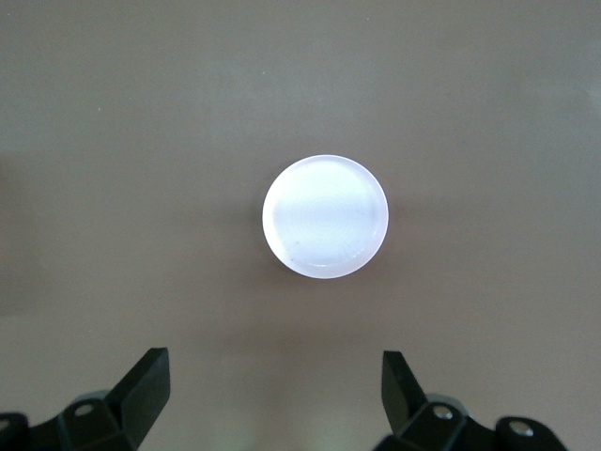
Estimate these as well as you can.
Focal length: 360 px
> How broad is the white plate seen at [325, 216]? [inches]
7.3
